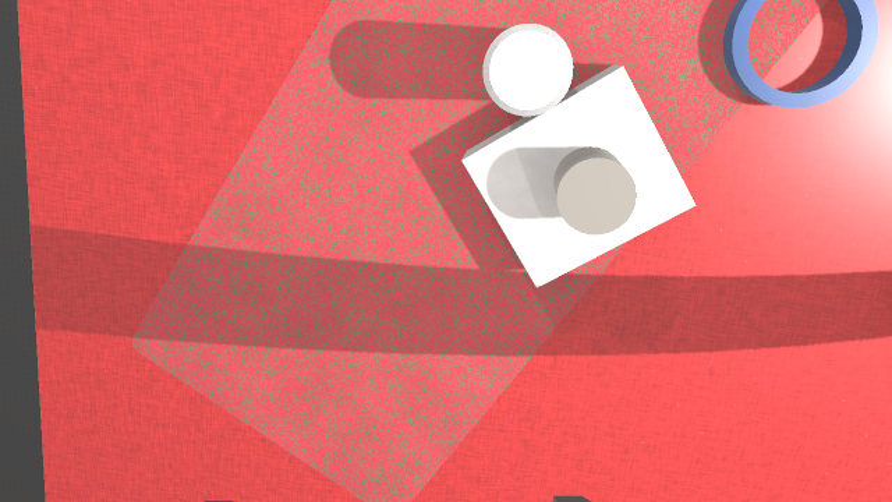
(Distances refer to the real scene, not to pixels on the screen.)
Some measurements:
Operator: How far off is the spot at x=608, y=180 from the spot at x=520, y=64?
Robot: 9.8cm
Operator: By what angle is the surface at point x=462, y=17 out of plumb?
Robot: 90 deg
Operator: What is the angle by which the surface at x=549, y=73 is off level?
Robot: 0 deg
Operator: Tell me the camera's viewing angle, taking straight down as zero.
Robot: 17 deg
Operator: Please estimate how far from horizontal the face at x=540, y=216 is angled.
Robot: 0 deg
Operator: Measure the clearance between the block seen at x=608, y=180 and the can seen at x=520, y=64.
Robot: 0.7cm
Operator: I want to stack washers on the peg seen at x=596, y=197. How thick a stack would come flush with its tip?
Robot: 5.3cm
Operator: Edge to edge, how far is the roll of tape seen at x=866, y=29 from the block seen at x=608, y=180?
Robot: 7.0cm
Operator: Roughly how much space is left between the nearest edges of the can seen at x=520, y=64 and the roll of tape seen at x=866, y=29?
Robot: 11.8cm
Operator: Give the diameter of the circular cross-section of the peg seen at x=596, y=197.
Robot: 5.1cm
